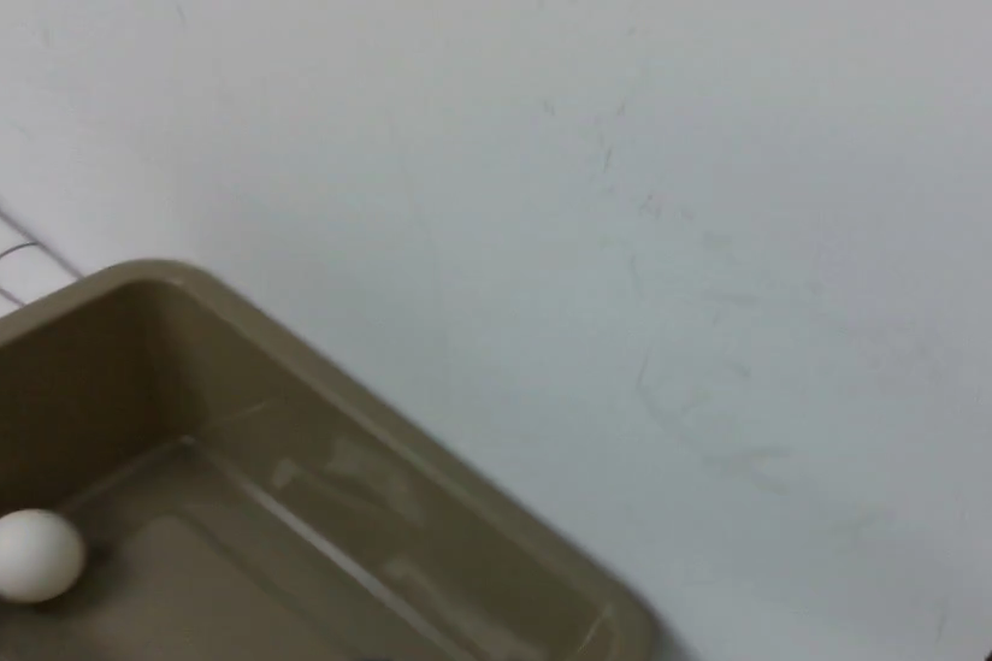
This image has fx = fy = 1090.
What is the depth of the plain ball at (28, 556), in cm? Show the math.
Physical size ≈ 3.9 cm
Endpoints: (28, 509), (28, 602)
Size in the image = 602 − 509 = 93 px
Depth = focal length × physical size ÷ size in the image = 1090 × 3.9 ÷ 93 = 45.7 cm
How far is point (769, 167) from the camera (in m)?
0.246
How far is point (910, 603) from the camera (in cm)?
32.1
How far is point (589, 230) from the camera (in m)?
0.303
